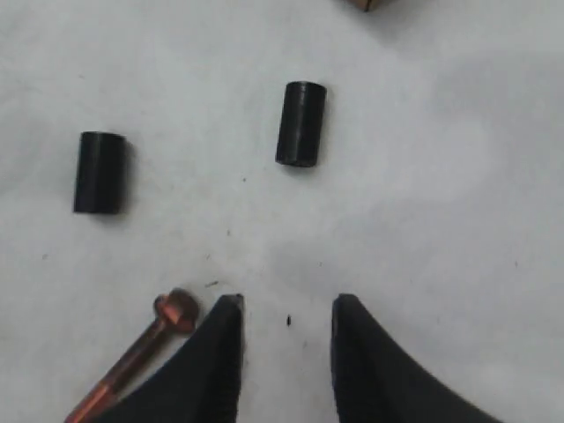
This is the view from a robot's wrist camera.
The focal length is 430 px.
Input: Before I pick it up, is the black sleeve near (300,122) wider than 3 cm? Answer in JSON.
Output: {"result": false}
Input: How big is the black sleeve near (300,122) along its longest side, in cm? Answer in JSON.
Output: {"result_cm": 3.7}
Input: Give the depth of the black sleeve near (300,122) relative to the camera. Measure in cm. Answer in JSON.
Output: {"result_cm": 18.6}
